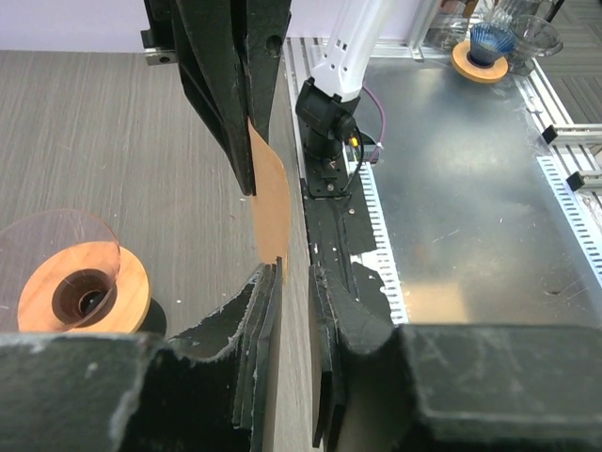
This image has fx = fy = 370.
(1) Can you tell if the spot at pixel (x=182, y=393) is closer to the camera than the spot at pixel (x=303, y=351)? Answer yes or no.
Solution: yes
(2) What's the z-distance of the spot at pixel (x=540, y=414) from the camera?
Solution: approx. 30 millimetres
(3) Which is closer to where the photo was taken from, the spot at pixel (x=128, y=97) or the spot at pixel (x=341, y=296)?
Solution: the spot at pixel (x=341, y=296)
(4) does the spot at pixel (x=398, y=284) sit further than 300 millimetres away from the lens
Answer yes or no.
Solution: yes
